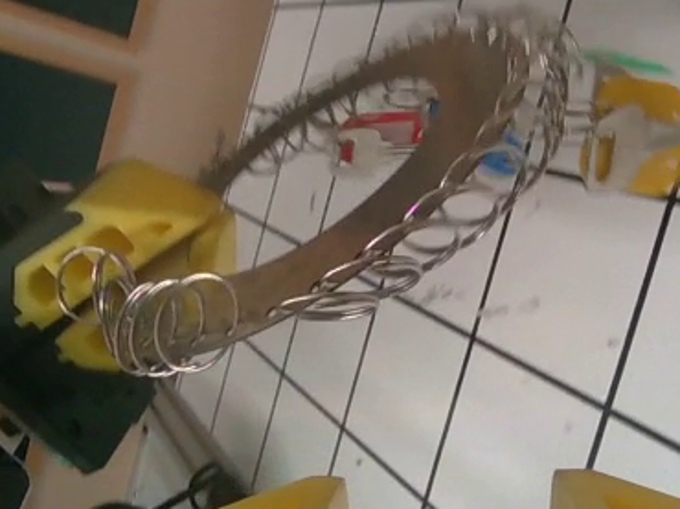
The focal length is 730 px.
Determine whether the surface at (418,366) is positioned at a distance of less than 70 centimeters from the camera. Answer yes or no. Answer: yes
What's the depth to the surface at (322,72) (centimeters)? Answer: Close to 61.2 centimeters.
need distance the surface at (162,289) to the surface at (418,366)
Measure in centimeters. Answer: Just about 28.4 centimeters.
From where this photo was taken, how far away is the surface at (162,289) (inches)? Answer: I'd say 7.1 inches.
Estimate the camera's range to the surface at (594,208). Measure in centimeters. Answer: It's 34.4 centimeters away.
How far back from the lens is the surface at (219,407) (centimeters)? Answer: Somewhere near 67.7 centimeters.
